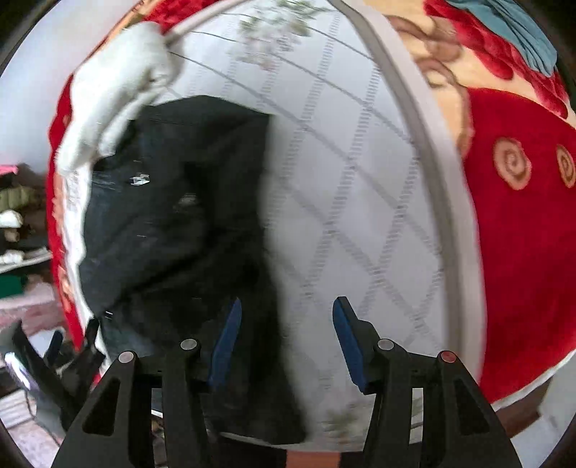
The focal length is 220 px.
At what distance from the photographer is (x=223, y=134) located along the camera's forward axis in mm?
196

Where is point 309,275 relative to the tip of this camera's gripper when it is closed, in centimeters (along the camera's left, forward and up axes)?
(-2.1, 8.3, 0.6)

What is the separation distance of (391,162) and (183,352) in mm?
205

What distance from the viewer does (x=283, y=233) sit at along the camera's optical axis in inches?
8.52

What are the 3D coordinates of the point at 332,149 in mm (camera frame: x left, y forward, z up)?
(-43, 191, 89)

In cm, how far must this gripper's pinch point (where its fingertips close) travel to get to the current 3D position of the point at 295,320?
10.2

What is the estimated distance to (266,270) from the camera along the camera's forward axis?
22.2cm

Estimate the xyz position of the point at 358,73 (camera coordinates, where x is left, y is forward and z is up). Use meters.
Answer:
(-0.075, 0.169, 0.177)

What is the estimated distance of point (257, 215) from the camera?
0.218m

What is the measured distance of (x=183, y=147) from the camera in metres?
0.186

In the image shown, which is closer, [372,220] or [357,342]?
[357,342]

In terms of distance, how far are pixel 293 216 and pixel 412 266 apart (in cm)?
12.3

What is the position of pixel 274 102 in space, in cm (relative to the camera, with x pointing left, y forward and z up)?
(1.2, 20.3, 15.4)

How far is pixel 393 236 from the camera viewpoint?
0.182 meters

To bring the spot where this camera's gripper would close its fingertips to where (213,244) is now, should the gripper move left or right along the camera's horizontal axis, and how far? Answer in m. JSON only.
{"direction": "left", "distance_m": 0.070}

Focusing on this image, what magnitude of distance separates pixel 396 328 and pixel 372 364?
149 mm

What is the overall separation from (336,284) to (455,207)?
0.452 feet

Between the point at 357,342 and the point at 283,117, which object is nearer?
the point at 357,342

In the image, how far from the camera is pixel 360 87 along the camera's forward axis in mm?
172

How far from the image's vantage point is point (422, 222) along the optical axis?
17.1 cm

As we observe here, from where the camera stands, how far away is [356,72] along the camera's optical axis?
16.9 centimetres

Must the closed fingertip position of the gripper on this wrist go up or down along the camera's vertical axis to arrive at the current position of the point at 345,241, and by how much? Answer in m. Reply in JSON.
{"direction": "up", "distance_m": 0.039}

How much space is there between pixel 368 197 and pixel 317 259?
0.248 feet

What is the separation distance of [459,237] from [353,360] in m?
0.164

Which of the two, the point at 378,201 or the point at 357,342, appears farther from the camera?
the point at 378,201
